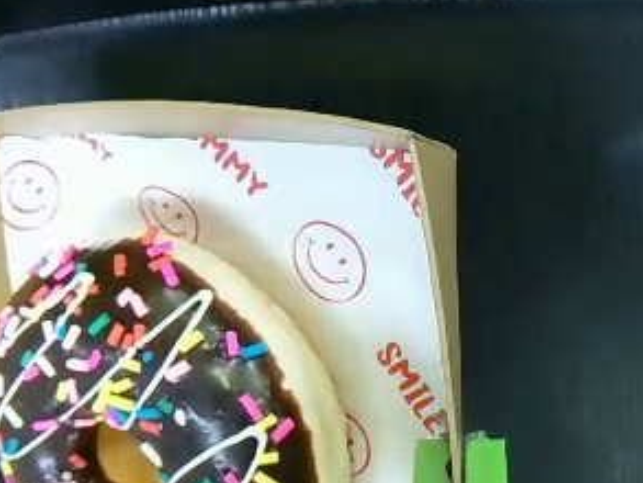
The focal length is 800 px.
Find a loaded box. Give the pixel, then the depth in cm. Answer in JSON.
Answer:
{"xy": [378, 233], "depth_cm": 15.1}

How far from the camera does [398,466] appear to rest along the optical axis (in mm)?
164

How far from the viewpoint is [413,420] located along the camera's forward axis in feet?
0.520

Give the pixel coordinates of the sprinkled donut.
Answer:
(150,420)

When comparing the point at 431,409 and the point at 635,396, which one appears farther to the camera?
the point at 635,396

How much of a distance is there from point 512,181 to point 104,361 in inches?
4.40

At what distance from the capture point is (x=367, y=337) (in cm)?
15.7

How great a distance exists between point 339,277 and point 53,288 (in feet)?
0.210

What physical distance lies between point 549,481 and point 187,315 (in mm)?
138

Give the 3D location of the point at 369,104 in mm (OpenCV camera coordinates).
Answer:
(12, -36, 207)

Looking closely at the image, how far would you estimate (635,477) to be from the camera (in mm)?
226

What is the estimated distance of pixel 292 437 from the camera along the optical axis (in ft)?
0.500

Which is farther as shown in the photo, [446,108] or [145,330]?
[446,108]

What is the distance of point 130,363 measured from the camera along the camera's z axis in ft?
0.526

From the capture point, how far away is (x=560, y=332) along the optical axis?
21.5 cm

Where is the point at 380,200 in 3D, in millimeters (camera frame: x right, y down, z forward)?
(11, -8, 149)

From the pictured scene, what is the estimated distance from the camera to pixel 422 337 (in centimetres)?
15.3

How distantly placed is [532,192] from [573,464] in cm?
8.8

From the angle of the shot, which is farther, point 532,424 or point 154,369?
point 532,424
